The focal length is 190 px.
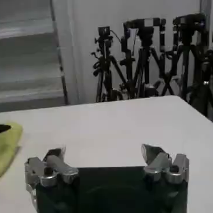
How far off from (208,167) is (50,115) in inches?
18.33

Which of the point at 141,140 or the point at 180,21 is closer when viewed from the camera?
the point at 141,140

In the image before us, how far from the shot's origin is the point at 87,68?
1.65 meters

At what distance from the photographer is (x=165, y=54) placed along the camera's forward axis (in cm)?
135.1

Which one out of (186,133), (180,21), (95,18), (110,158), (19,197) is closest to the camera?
(19,197)

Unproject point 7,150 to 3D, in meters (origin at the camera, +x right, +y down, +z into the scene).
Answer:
(-0.214, 0.095, 0.405)

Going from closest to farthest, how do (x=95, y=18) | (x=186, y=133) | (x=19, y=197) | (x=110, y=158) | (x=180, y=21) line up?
(x=19, y=197) → (x=110, y=158) → (x=186, y=133) → (x=180, y=21) → (x=95, y=18)

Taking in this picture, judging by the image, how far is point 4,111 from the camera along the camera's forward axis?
151.5 centimetres

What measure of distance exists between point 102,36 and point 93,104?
0.54 m

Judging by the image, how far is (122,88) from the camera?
1.26 meters

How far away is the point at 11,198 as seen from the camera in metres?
0.30

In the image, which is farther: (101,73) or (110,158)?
(101,73)

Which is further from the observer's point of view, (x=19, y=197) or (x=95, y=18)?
(x=95, y=18)

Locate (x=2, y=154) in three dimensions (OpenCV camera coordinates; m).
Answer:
(-0.218, 0.101, 0.391)

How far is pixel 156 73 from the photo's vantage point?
4.602 feet

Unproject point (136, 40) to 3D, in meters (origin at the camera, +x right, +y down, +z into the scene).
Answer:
(0.228, -0.510, 1.494)

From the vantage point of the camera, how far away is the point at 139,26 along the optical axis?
119.0 cm

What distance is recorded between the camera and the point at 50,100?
1.48 metres

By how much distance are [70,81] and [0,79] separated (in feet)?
2.19

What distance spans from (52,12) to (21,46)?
2.055 ft

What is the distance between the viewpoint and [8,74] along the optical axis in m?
1.47

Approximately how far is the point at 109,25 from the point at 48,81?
692 mm

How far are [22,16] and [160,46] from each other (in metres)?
1.01
